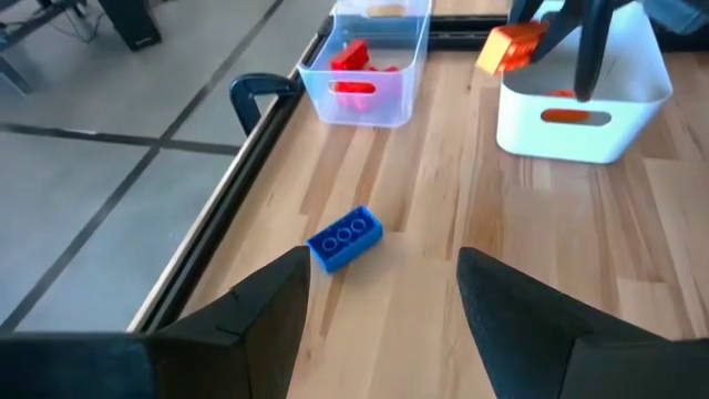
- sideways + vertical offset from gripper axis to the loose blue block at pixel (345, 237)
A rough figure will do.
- 2 centimeters left; 9 centimeters down
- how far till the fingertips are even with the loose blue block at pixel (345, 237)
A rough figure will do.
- 21 centimeters
